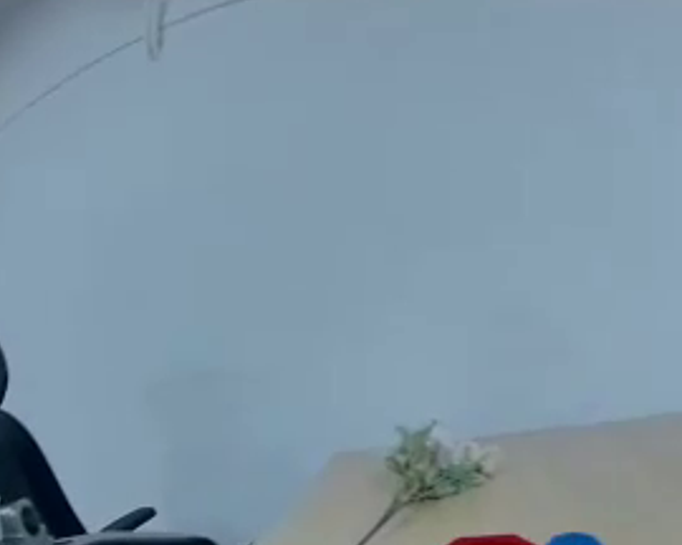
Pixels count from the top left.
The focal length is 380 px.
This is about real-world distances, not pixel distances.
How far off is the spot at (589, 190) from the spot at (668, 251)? Roughly 272 mm.
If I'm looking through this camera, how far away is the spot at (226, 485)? 1037 mm, roughly.
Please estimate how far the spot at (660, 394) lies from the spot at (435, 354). ~632 mm
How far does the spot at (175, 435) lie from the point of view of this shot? It's about 1102 mm away.
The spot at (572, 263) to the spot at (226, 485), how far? The distance is about 1139 mm.
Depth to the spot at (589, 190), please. Looks like 882 mm.
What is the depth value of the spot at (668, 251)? Maybe 797 mm.
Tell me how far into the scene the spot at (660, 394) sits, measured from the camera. Around 731 mm.
